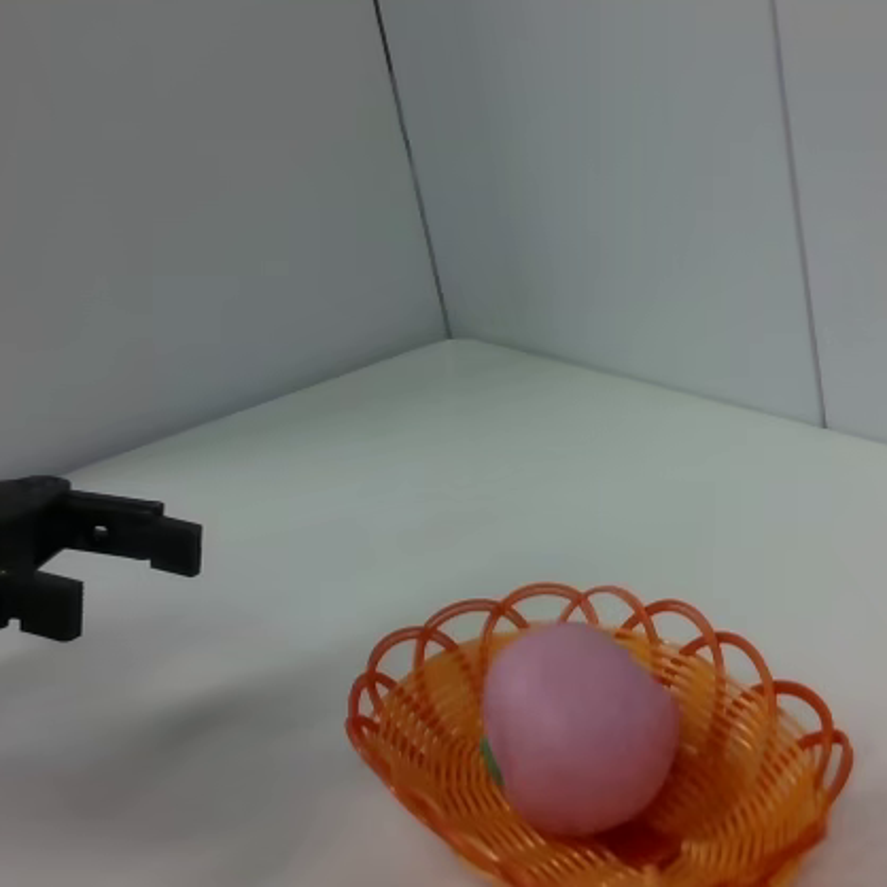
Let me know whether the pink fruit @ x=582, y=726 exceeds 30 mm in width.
Yes.
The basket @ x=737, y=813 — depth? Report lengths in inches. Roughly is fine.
About 16 in.
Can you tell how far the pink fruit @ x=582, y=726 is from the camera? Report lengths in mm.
I'd estimate 390 mm.
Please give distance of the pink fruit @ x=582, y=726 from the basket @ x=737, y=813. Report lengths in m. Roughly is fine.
I'd say 0.06 m.
